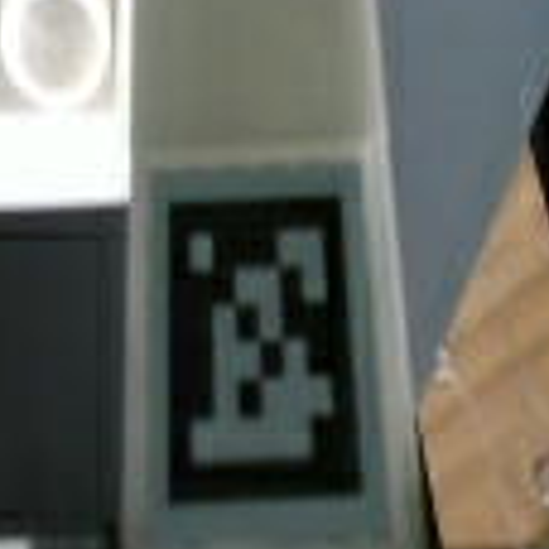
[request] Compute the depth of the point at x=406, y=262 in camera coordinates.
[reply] 37.0 centimeters
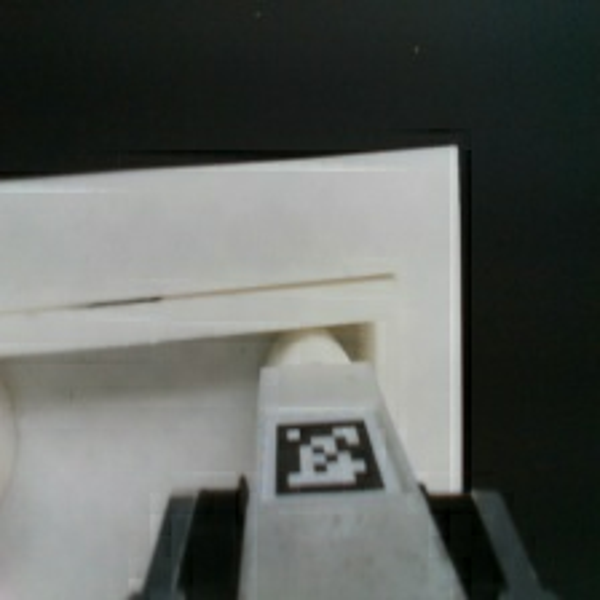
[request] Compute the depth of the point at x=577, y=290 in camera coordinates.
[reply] 16.3 centimeters
